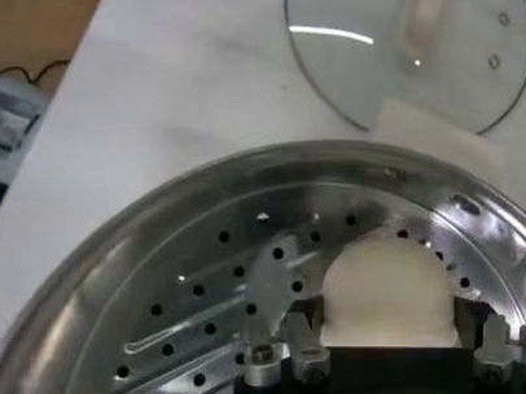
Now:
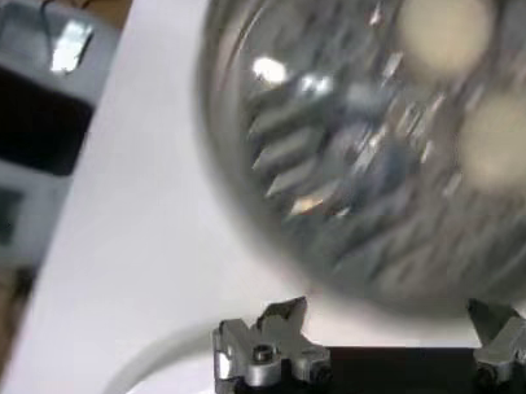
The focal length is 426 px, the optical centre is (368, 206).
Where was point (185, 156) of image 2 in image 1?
hidden
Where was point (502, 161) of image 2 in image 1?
out of view
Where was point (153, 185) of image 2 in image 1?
out of view
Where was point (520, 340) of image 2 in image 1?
on the gripper
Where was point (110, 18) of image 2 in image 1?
hidden
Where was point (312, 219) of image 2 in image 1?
out of view
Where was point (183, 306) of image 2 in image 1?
out of view
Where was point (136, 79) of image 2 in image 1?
[16, 264]
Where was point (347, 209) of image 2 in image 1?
out of view
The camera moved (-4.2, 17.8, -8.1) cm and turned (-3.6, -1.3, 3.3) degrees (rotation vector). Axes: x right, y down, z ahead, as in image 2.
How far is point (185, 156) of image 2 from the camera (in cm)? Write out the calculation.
In image 1: hidden, so can't triangulate
Estimated depth ≈ 44.7 cm
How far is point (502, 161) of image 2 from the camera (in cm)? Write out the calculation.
In image 1: out of view, so can't triangulate
Estimated depth ≈ 31.7 cm
